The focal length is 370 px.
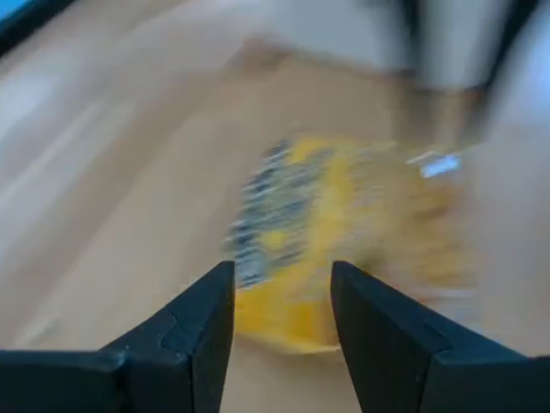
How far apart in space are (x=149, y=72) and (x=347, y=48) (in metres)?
0.169

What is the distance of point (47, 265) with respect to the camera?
0.212 metres

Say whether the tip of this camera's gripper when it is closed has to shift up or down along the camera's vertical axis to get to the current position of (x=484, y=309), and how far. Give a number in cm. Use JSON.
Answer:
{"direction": "down", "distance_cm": 2.9}

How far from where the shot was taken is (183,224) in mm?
222

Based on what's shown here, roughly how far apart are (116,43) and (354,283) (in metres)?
0.362

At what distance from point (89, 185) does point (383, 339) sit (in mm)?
231

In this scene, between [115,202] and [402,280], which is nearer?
[402,280]

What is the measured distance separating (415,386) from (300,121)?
0.223 m

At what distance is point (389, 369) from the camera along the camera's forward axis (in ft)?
0.237

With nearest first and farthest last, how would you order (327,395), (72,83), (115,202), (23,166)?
(327,395)
(115,202)
(23,166)
(72,83)

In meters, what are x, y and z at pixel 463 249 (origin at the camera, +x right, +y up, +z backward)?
(0.098, -0.023, -0.201)

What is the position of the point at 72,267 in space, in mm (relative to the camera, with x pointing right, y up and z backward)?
(-120, -36, -210)

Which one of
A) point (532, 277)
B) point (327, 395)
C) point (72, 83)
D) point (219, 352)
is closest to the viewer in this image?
point (219, 352)

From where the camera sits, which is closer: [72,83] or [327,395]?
[327,395]

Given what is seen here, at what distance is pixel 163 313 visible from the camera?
0.231 ft

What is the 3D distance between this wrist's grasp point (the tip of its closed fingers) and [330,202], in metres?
0.080

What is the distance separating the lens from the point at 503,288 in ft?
0.615

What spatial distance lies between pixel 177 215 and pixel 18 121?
18.5 cm

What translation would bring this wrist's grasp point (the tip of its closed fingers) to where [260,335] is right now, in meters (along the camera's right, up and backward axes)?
(-0.008, -0.033, -0.041)

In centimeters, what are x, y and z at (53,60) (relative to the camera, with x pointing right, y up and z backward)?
(-21.6, 14.3, -34.4)

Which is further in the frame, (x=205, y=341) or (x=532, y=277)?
(x=532, y=277)

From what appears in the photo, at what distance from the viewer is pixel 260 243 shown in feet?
0.566

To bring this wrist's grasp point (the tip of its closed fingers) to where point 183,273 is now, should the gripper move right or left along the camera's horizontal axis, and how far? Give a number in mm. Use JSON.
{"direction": "left", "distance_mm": 53}

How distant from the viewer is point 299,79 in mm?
295

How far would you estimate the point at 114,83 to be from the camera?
313mm

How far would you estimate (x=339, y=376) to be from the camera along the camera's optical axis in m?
0.168

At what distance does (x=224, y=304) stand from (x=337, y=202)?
112 millimetres
